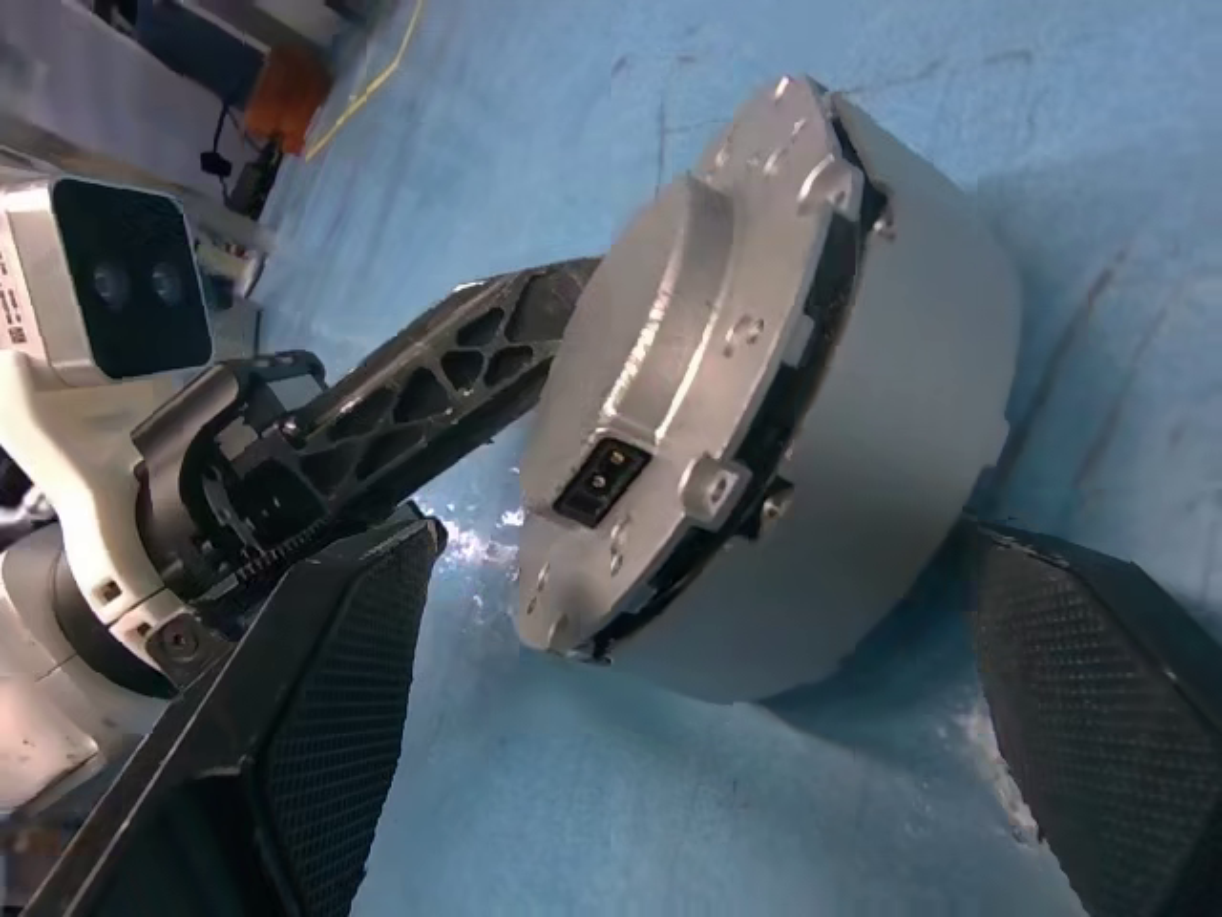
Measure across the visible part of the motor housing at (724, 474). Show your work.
Physical size ≈ 7.2 cm
Opposite edges: (602, 663), (928, 162)
Apparent size = sqrt((928 - 602)^2 + (663 - 162)^2) = 598 px
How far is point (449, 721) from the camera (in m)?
0.210
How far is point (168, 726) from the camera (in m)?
0.062
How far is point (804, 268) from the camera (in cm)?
7.4
